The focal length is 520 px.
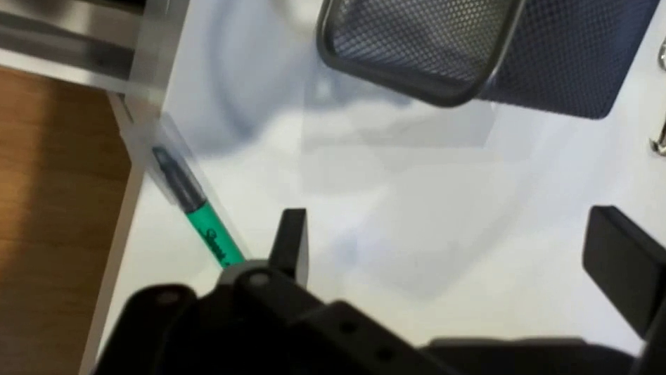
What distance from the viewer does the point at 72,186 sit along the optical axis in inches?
35.60

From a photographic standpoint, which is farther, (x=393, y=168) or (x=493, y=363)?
(x=393, y=168)

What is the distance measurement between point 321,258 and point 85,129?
0.750 meters

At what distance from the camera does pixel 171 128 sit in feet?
0.687

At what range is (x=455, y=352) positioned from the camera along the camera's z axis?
94 millimetres

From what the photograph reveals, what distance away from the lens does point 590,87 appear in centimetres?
20.7

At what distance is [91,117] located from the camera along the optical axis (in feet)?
2.876

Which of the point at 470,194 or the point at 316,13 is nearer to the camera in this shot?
the point at 316,13

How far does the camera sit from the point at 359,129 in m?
0.251

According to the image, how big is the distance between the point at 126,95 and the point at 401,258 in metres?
0.295

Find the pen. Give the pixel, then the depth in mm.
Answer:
(209, 229), 222 mm

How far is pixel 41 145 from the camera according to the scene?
2.819 feet

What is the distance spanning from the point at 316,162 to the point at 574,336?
0.282 metres

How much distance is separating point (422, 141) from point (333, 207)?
0.059 m

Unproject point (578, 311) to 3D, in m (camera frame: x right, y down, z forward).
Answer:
(0.187, 0.094, 0.391)

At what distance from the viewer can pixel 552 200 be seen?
1.099 feet

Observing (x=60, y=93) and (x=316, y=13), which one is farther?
(x=60, y=93)

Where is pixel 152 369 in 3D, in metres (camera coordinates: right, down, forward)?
(-0.031, 0.031, 0.090)
